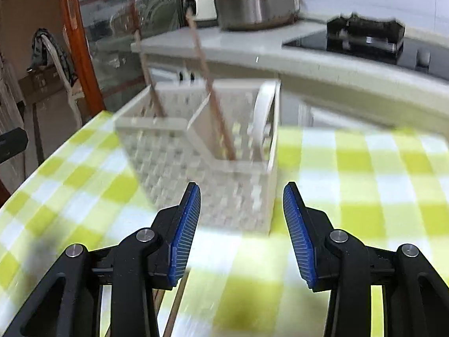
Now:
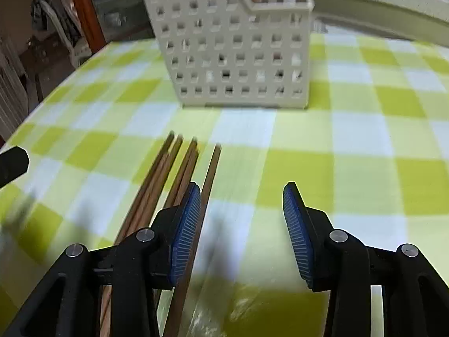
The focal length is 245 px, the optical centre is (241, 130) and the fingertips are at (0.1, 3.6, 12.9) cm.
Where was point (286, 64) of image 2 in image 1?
[247, 194]
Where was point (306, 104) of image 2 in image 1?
[268, 230]
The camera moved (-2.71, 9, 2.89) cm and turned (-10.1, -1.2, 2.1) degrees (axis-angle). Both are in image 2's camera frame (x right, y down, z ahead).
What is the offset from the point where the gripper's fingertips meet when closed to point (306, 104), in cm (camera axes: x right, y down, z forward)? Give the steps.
Match in image 1: (268, 230)
Lens distortion: too large to triangulate
Estimated depth ≈ 23.7 cm
Right of the camera ≈ 6.5 cm
Down from the camera ≈ -2.6 cm
From the fingertips = (right, down, depth) - fingertips = (6.5, -2.6, 23.7) - (0.1, 3.6, 12.9) = (6.4, -6.2, 10.8) cm
Between the fingers? no
